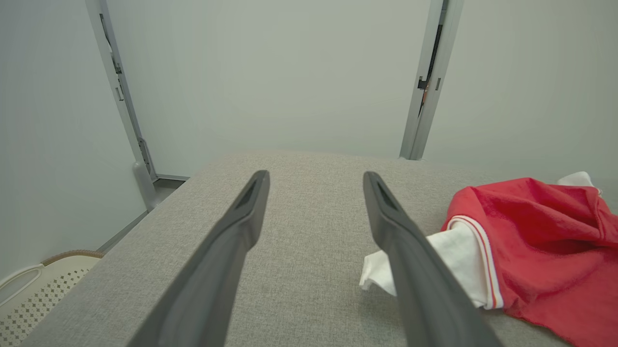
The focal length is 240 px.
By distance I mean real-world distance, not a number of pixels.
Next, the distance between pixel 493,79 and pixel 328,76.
It comes to 18.7in.
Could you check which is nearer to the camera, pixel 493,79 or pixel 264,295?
Looks like pixel 264,295.
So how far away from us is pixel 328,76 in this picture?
Pixel 328,76 sits about 28.5in away.
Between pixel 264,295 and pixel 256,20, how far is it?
Approximately 28.5in.
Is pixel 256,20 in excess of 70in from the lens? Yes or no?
No.
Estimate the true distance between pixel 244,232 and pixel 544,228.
Estimated: 12.9in.
